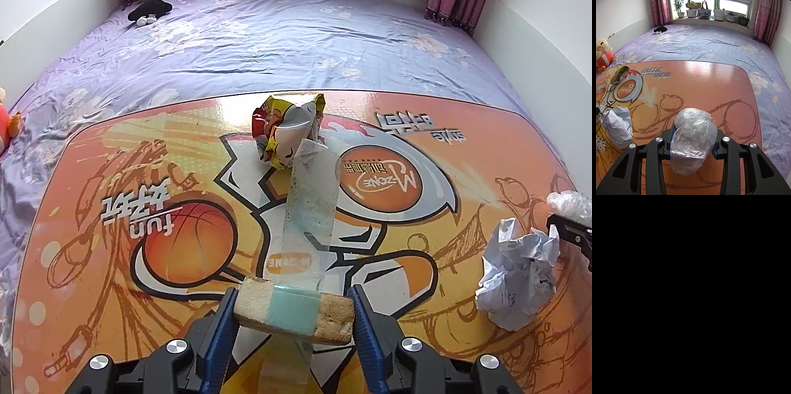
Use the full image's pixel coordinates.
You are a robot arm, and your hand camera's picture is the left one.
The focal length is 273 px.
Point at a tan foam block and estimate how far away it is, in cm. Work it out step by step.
Pixel: (252, 309)
Edge pixels: (235, 299), (352, 325)
Size in pixels = √((352 − 235)² + (325 − 299)²) = 120 px
Real size ≈ 4.7 cm
Distance = focal length × real size ÷ size in pixels = 273 × 4.7 ÷ 120 = 10.7 cm
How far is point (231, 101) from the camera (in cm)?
21.8
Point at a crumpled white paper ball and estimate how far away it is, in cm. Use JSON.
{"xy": [518, 275], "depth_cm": 11.1}
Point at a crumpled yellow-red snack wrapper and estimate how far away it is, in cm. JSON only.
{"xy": [287, 128], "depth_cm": 16.3}
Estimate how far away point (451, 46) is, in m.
0.90
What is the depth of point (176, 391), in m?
0.06
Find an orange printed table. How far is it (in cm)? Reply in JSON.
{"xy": [96, 209], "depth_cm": 15.7}
